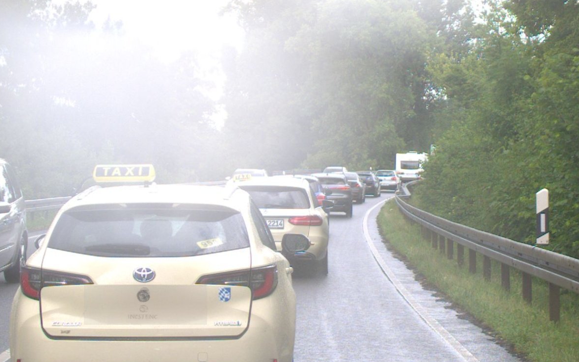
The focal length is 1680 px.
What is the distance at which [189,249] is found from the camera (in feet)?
32.4

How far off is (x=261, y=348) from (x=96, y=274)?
1.02 m

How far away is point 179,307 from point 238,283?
0.36 metres

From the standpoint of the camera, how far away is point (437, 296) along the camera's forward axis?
2096 centimetres

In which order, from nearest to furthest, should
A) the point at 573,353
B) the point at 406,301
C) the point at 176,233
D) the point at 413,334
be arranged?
the point at 176,233, the point at 573,353, the point at 413,334, the point at 406,301

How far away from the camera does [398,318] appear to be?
17856 millimetres

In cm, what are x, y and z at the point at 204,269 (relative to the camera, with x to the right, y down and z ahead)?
(-48, 50, 953)

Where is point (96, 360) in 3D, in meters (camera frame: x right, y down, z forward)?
(-1.09, 1.01, 9.44)

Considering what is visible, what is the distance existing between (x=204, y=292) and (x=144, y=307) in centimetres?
35

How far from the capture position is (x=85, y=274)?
376 inches

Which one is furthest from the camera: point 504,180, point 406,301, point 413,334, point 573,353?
point 504,180

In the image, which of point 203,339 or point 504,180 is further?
point 504,180

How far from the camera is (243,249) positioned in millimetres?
11489

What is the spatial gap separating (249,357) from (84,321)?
0.96m

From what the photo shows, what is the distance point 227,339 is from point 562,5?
67.2 feet

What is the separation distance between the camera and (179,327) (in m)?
9.52

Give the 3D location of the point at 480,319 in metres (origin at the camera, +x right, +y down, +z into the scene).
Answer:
(2.02, 1.45, 17.80)

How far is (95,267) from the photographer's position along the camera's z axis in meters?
9.55

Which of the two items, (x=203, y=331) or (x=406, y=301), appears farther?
(x=406, y=301)

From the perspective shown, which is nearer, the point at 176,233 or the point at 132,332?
the point at 132,332

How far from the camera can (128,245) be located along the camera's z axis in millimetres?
10961

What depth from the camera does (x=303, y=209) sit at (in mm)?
24219

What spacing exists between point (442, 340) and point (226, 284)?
666 centimetres
